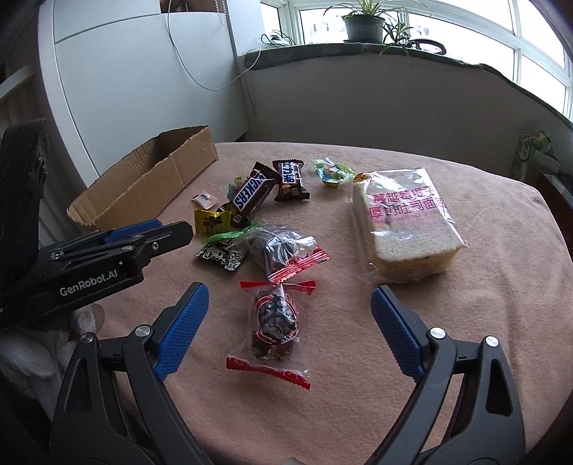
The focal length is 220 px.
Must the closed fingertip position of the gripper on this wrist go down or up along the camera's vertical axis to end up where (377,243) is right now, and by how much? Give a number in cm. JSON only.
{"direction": "up", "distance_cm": 2.3}

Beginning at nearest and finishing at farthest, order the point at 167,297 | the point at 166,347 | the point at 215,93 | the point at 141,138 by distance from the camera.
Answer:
1. the point at 166,347
2. the point at 167,297
3. the point at 141,138
4. the point at 215,93

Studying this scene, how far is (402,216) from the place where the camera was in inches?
6.65

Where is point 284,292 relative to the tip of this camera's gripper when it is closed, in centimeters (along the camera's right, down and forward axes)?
(-0.3, 0.7, 1.0)

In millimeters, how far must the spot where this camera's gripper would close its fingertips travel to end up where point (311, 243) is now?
58

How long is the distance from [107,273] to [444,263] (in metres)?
0.23

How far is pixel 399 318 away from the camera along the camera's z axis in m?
0.08

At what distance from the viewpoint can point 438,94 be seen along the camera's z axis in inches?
19.46

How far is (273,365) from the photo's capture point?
0.379ft

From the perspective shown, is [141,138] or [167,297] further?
[141,138]

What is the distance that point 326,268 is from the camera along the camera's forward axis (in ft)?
0.60

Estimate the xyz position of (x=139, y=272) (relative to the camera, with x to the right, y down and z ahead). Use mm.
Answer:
(-75, 23, 92)

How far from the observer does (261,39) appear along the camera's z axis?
28.67 inches

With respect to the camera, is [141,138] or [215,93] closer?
[141,138]

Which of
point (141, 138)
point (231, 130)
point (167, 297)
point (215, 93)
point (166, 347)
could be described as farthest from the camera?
point (231, 130)

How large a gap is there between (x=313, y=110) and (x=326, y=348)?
757mm

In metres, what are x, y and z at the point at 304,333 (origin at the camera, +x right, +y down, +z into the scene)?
(0.012, 0.077, 0.144)

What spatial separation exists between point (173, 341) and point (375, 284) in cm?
15.0

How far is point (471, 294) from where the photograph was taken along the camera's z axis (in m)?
0.14

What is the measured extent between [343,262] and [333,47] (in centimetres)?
69.4

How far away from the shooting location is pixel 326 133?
2.460 feet

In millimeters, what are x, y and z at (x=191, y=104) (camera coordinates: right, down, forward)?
(-281, -354, 527)

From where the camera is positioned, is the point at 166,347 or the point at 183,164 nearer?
the point at 166,347

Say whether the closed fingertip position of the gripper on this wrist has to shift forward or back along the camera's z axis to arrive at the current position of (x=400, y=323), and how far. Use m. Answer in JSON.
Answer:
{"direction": "back", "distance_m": 0.054}

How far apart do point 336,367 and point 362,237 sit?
11.6 centimetres

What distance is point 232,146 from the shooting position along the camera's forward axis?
15.76 inches

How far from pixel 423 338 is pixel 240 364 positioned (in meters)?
0.11
